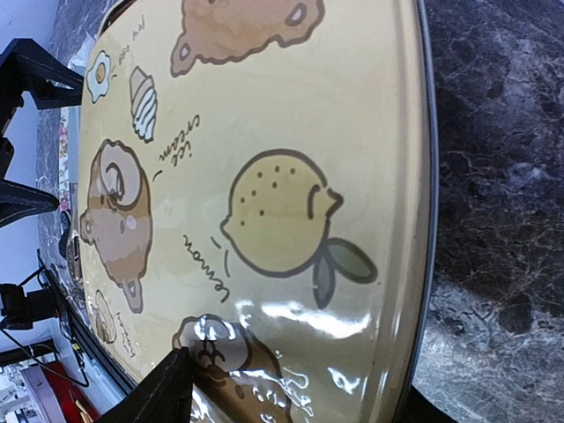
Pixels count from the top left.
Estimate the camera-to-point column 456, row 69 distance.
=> The depth is 95 mm.
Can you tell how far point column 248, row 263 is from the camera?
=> Around 77 mm.
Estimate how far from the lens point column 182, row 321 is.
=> It's about 94 mm away.
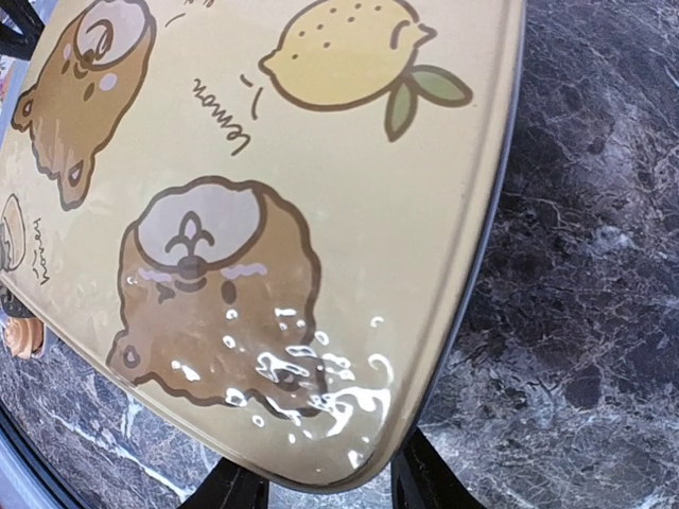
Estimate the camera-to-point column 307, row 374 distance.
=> The depth is 64 mm.
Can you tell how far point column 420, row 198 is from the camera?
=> Around 61 mm.
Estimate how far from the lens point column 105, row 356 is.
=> It's about 81 mm away.
